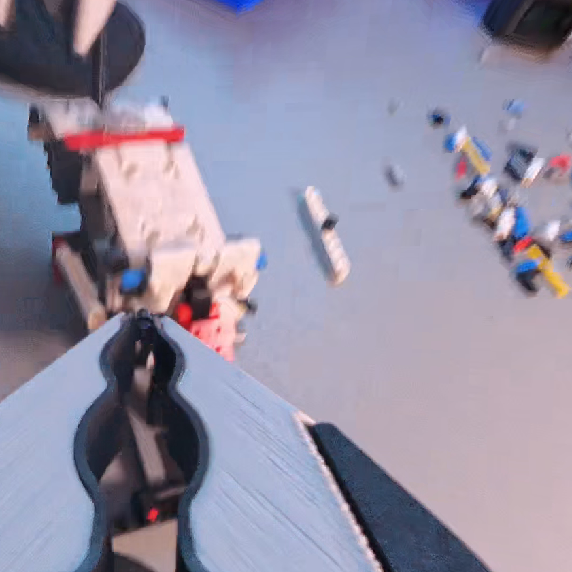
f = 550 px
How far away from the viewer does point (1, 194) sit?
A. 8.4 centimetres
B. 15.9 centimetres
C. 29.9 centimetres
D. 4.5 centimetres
C.
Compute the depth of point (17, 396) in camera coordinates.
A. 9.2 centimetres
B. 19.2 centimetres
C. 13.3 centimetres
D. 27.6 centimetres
A.
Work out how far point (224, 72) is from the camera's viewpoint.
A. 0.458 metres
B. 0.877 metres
A.
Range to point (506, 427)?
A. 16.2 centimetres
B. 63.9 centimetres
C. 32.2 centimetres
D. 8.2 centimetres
C.
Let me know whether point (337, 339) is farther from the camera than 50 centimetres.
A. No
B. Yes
A.
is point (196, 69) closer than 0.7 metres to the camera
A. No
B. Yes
B.
